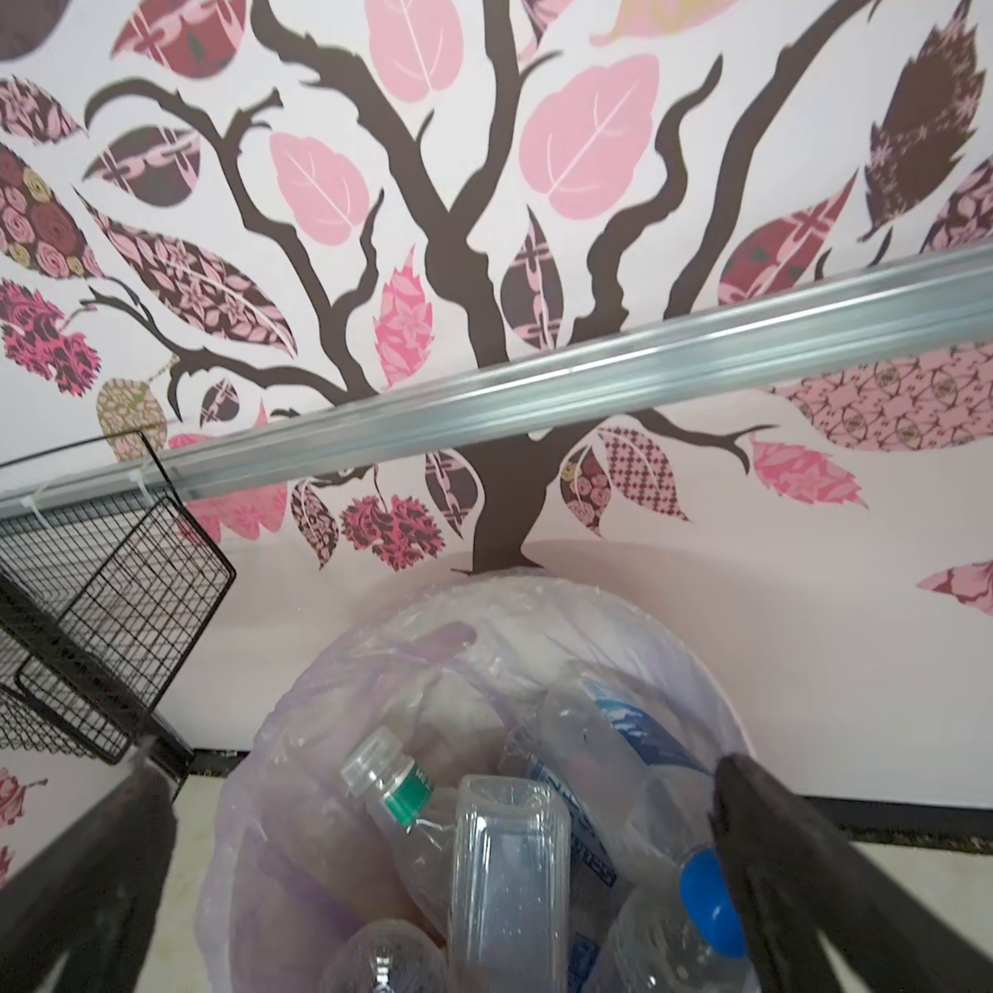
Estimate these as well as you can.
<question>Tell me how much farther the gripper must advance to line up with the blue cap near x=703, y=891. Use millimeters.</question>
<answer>Roughly 66 mm ahead of the tips.</answer>
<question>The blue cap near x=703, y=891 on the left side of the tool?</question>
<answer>no</answer>
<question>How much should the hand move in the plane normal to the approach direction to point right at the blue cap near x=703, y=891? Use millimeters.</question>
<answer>Go 108 mm to the right and 155 mm down.</answer>
